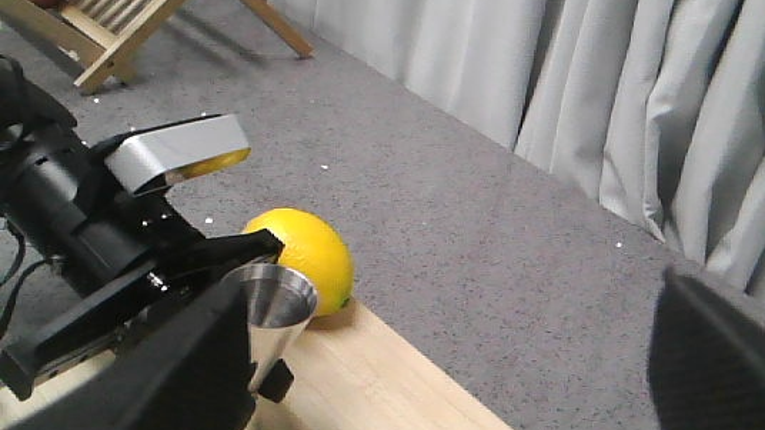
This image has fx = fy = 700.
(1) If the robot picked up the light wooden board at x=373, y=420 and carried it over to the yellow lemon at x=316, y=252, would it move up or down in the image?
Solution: Up.
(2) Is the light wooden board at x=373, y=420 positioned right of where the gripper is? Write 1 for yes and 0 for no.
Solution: 0
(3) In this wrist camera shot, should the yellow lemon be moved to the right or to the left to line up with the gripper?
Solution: Right.
